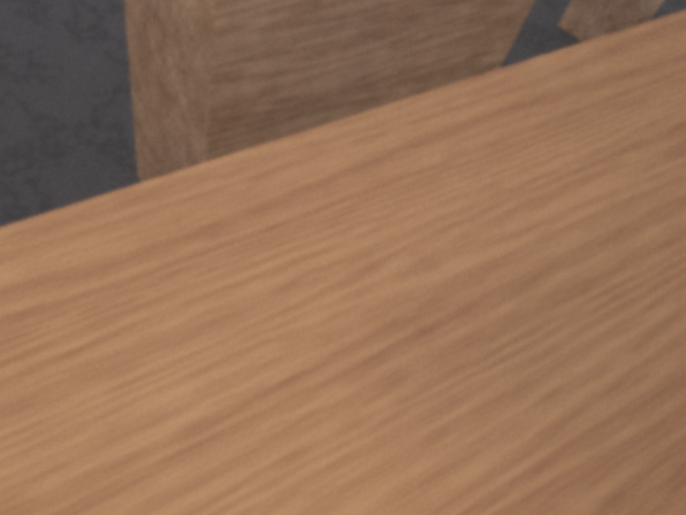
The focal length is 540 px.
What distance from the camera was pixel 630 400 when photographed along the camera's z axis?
240 mm

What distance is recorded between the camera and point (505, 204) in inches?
11.98

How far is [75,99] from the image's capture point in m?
1.751

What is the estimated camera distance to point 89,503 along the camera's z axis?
156 mm

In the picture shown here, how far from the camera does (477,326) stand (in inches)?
9.72

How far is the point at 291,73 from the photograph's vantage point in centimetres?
114.8

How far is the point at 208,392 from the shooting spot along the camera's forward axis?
194 mm

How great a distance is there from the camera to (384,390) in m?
0.214

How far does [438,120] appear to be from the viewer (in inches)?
13.46

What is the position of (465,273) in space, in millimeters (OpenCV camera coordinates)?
(52, 9, 266)
